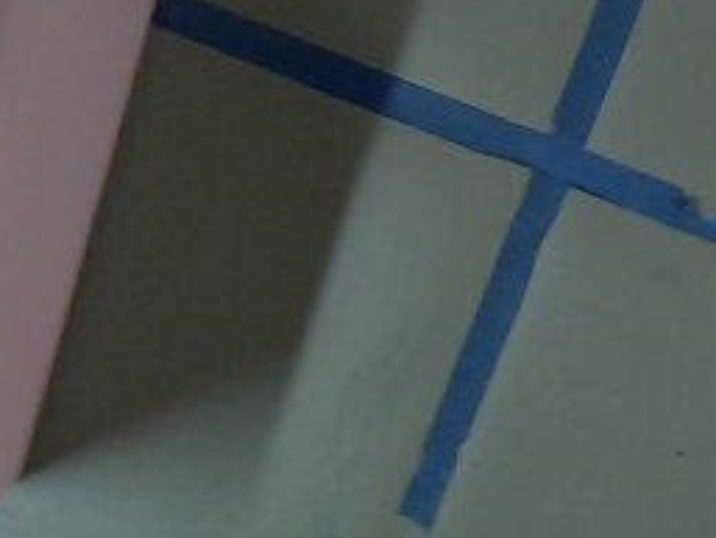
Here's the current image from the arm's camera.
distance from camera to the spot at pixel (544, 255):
31.7 cm
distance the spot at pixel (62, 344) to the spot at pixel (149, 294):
2.8 cm
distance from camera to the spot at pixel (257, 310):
33.8 cm
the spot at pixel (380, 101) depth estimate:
31.8 cm
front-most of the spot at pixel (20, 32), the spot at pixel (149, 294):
the spot at pixel (20, 32)
